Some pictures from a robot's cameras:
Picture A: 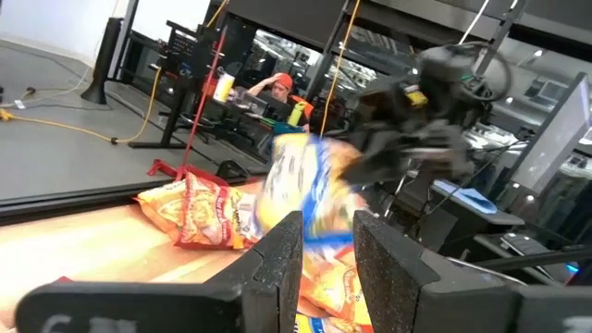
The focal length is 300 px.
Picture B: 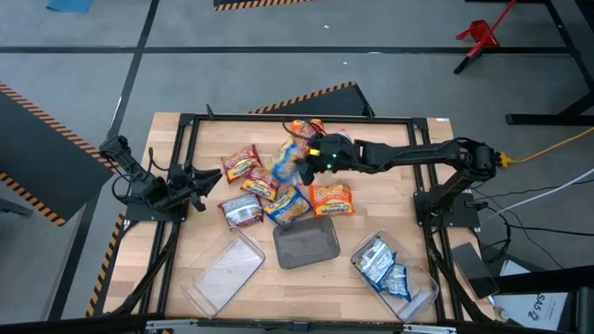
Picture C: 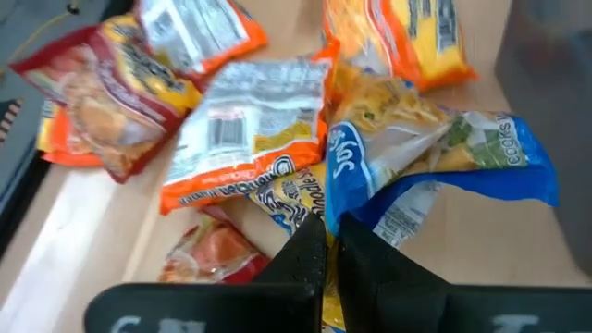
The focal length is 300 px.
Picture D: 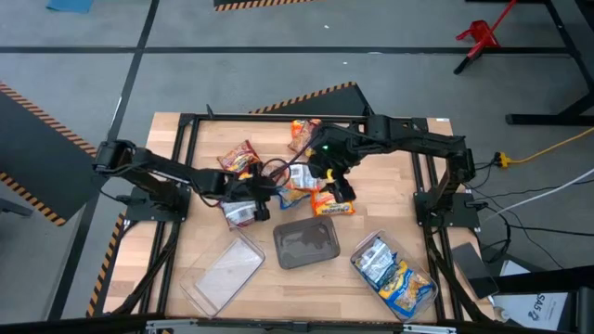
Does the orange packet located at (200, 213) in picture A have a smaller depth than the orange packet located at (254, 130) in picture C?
no

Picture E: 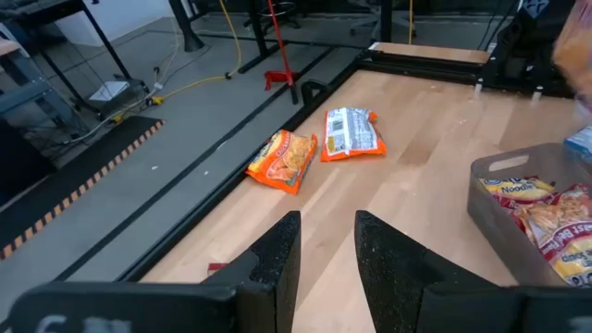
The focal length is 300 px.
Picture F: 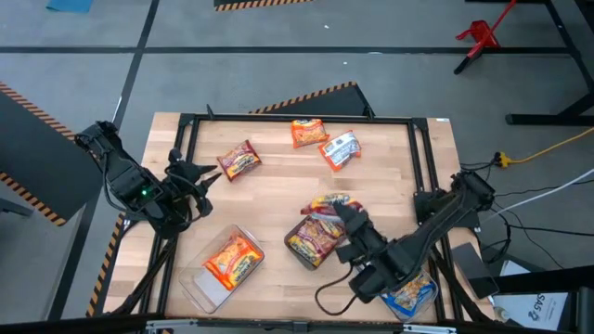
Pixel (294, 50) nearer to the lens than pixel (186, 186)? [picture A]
no

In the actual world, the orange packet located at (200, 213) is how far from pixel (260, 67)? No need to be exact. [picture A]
3.6 m

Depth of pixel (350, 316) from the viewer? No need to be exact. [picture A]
0.4 m

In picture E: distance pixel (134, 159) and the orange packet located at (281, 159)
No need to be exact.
2.1 m

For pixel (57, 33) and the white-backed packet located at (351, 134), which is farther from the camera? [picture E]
pixel (57, 33)

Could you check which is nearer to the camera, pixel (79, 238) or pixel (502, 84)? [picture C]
pixel (502, 84)

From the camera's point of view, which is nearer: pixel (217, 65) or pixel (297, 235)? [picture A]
pixel (297, 235)

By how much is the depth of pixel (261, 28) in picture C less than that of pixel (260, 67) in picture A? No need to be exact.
3.5 m

